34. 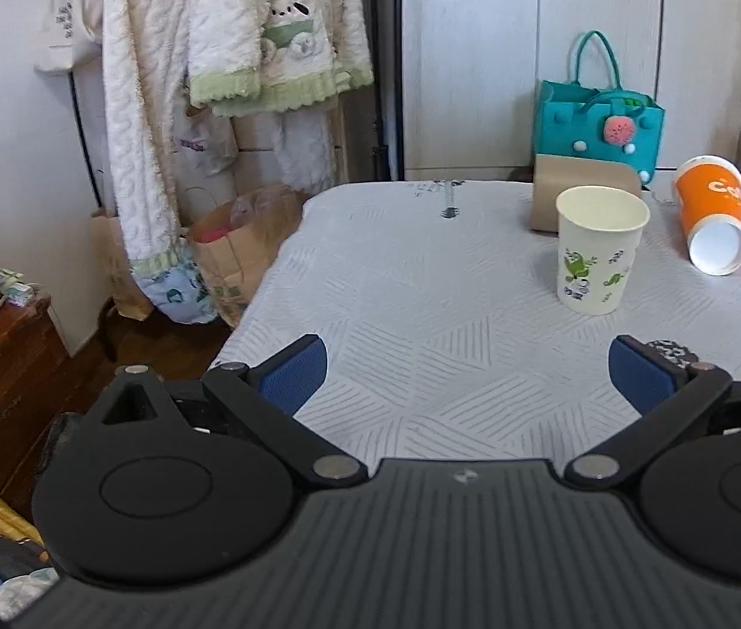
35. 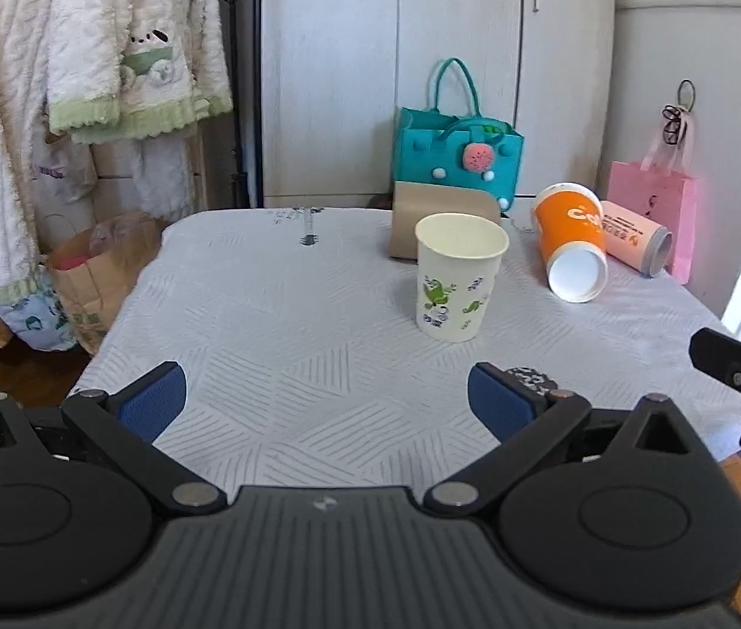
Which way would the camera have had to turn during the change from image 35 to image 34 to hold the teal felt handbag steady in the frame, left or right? right
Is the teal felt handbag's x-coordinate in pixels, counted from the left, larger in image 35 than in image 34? no
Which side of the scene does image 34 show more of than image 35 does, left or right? left
